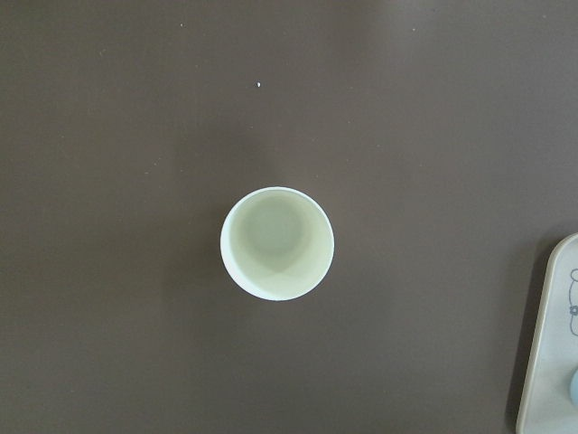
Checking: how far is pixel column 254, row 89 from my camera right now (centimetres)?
That's 35.0 cm.
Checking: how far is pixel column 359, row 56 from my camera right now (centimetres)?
That's 35.3 cm.
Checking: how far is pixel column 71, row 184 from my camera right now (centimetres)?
That's 34.8 cm.
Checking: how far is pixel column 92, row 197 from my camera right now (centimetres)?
That's 35.0 cm.
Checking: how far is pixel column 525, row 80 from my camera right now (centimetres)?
That's 36.6 cm.
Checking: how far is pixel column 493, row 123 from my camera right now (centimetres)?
That's 36.8 cm.
